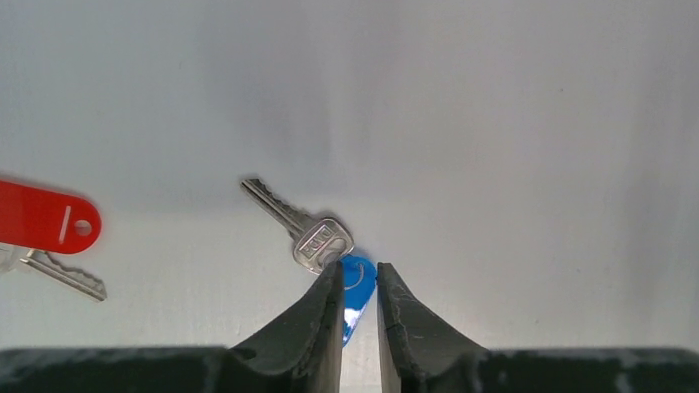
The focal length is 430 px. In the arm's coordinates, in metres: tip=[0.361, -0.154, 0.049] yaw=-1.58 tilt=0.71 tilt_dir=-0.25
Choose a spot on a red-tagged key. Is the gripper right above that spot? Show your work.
Red-tagged key: pixel (1, 211)
Going straight down, the gripper lands at: (342, 245)
Error right in the picture: about -0.124 m
Error up in the picture: about 0.022 m
Picture right, in the arm's axes = (cos(yaw), sin(yaw)) = (cos(-1.58), sin(-1.58)) = (-0.009, -1.000)
Picture up, in the arm's axes = (-sin(yaw), cos(yaw)) = (1.000, -0.009)
Move = error right * picture right + error up * picture up = -0.124 * (-0.009, -1.000) + 0.022 * (1.000, -0.009) = (0.023, 0.124) m
Goal = tip + move = (0.361, -0.154) + (0.023, 0.124) = (0.384, -0.030) m
Distance to move = sqrt(0.023^2 + 0.124^2) = 0.126 m
Lined up (within 0.02 m)? 0.126 >= 0.02, so no
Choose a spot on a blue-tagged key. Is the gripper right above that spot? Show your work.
Blue-tagged key: pixel (360, 271)
Going straight down, the gripper lands at: (342, 245)
Error right in the picture: about 0.007 m
Error up in the picture: about -0.011 m
Picture right, in the arm's axes = (cos(yaw), sin(yaw)) = (cos(-1.58), sin(-1.58)) = (-0.009, -1.000)
Picture up, in the arm's axes = (-sin(yaw), cos(yaw)) = (1.000, -0.009)
Move = error right * picture right + error up * picture up = 0.007 * (-0.009, -1.000) + (-0.011) * (1.000, -0.009) = (-0.011, -0.007) m
Goal = tip + move = (0.361, -0.154) + (-0.011, -0.007) = (0.350, -0.161) m
Distance to move = sqrt((-0.011)^2 + (-0.007)^2) = 0.013 m
Lined up (within 0.02 m)? 0.013 < 0.02, so yes
